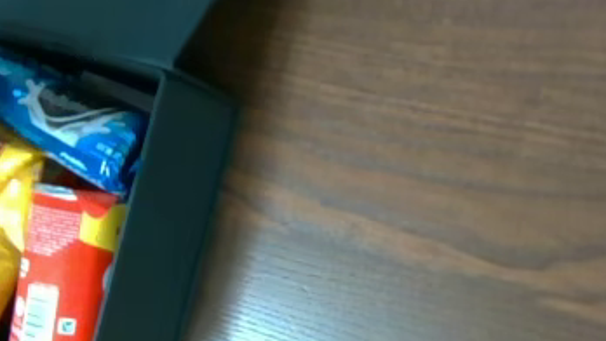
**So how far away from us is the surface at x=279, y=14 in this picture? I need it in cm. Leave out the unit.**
34.0

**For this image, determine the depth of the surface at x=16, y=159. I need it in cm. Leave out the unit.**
30.2

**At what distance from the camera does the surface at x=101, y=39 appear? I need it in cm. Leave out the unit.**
28.3

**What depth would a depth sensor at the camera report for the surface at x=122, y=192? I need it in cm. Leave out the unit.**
28.9

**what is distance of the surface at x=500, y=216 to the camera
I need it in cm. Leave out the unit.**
28.9

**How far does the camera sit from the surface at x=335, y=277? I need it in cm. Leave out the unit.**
31.5

